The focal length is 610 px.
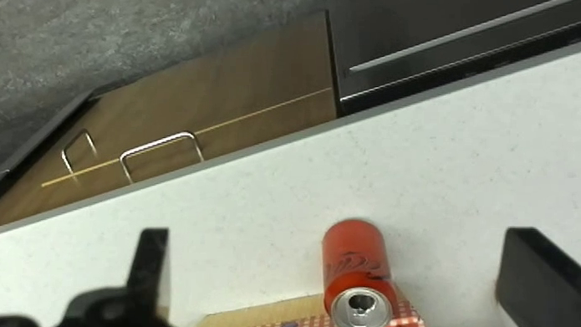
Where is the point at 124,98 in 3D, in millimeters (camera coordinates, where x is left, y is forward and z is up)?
(344, 1244, 136)

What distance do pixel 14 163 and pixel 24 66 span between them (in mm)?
616

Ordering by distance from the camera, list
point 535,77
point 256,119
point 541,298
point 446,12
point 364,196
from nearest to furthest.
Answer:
point 541,298, point 535,77, point 364,196, point 256,119, point 446,12

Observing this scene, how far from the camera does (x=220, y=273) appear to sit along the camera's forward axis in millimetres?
701

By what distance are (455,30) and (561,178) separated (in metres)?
0.222

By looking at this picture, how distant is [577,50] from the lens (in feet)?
1.945

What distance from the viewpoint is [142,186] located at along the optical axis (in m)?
0.671

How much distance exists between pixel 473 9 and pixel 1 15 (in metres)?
1.137

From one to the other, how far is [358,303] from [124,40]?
1.069 metres

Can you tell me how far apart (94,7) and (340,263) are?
1.066m

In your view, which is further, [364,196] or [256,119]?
[256,119]

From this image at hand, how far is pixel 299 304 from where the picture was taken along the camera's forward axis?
0.703m

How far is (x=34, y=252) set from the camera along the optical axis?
699 millimetres

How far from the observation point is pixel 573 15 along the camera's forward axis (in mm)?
662

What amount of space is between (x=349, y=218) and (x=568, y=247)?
0.224m

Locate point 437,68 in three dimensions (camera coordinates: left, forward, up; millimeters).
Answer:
(-149, 659, 97)

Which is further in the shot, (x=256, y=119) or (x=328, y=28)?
(x=328, y=28)

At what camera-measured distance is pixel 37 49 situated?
1.472 metres

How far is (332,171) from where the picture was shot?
0.643 metres

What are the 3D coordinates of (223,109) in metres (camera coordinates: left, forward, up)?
(0.097, 0.881, 0.078)

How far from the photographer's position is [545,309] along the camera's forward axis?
145 mm

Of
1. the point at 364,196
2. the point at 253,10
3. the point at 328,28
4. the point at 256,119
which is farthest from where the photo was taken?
the point at 253,10

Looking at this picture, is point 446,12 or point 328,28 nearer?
point 446,12
